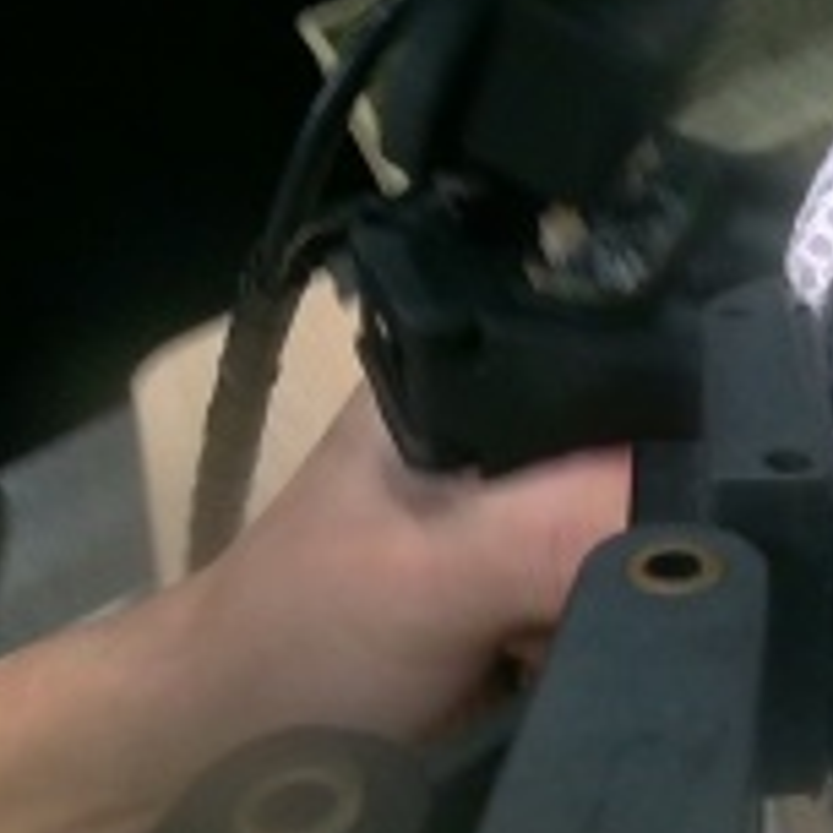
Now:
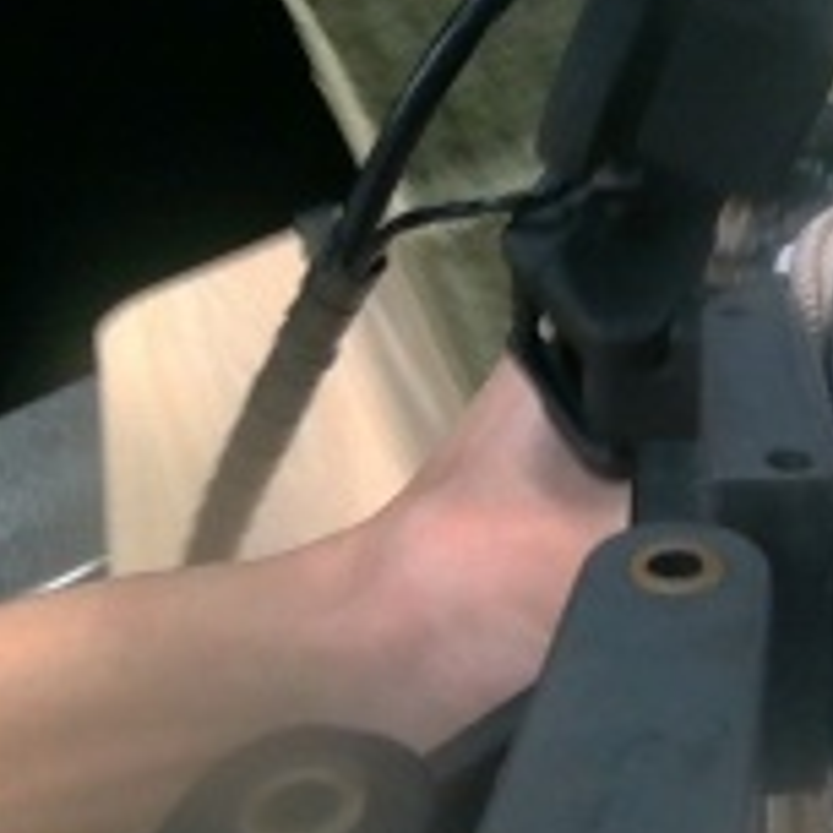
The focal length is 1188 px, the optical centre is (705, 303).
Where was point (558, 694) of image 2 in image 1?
on the gripper
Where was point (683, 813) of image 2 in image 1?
on the gripper
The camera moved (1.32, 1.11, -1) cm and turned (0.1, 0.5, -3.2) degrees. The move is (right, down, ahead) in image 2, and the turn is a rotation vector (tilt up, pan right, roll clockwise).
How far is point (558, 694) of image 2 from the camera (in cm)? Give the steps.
Match in image 1: it moves with the camera, so can't triangulate
Depth ≈ 5.9 cm
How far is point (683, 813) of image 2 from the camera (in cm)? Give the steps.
Match in image 1: it moves with the camera, so can't triangulate
Depth ≈ 5.2 cm
